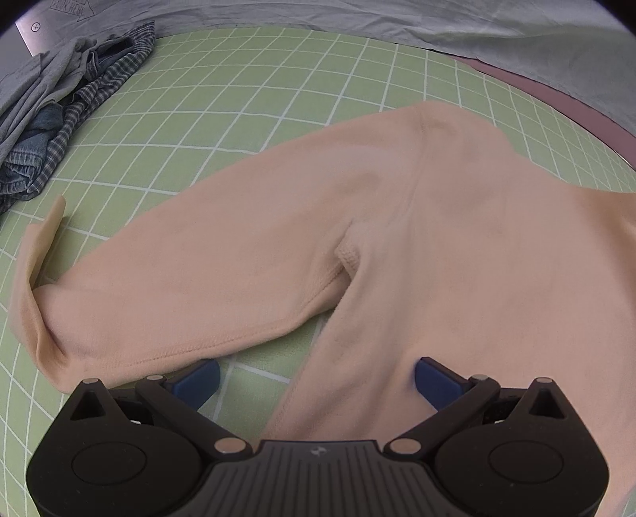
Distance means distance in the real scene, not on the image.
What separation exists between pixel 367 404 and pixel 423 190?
0.144 m

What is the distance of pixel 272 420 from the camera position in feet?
0.415

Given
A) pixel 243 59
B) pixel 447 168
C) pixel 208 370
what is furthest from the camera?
pixel 243 59

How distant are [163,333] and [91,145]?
0.783 ft

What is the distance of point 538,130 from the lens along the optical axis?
22.9cm

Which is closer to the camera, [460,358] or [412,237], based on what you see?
[460,358]

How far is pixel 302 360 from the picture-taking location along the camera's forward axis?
151mm

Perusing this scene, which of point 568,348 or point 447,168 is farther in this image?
point 447,168

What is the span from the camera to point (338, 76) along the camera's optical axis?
0.238 m

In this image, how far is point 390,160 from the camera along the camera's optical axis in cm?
19.7

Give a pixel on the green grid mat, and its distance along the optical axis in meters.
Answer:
[247, 92], 0.229 meters

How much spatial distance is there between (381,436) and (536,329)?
120mm

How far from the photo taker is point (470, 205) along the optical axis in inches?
7.29

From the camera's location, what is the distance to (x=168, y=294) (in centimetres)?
16.2

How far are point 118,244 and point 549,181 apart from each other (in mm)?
363

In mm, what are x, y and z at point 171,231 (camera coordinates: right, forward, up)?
(-95, 176, 38)

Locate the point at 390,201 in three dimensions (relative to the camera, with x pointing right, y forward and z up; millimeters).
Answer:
(48, 184, 58)

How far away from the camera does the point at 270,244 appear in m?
0.173
